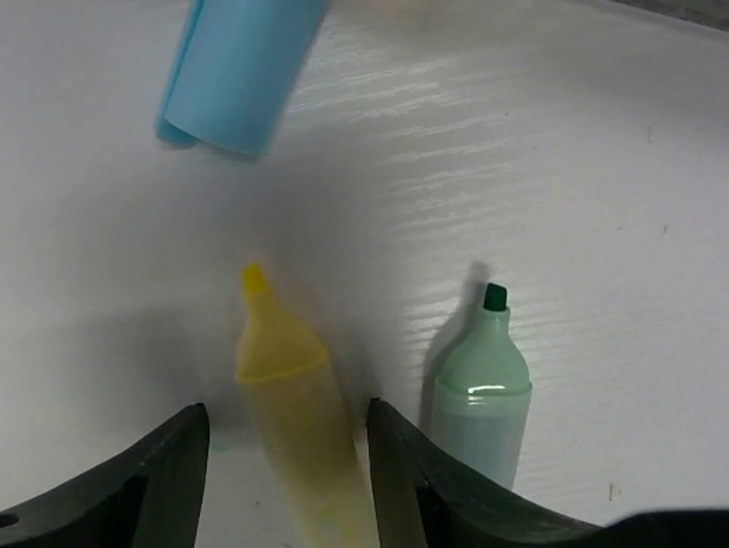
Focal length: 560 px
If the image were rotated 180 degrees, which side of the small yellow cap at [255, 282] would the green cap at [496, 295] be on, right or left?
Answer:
Left.
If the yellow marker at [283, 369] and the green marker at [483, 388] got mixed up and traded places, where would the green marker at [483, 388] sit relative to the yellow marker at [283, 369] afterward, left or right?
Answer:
Left.
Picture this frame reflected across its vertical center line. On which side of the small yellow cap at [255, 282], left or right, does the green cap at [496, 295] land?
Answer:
Left.
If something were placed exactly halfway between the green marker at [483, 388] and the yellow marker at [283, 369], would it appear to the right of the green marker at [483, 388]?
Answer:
No.
